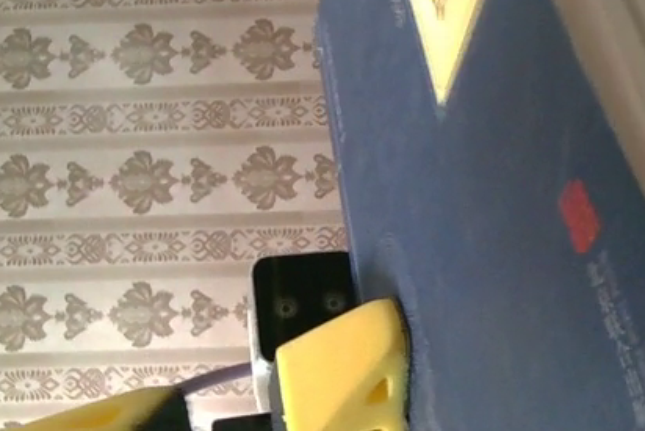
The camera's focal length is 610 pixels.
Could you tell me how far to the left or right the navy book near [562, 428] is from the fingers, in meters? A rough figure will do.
Maybe 0.02 meters to the right.
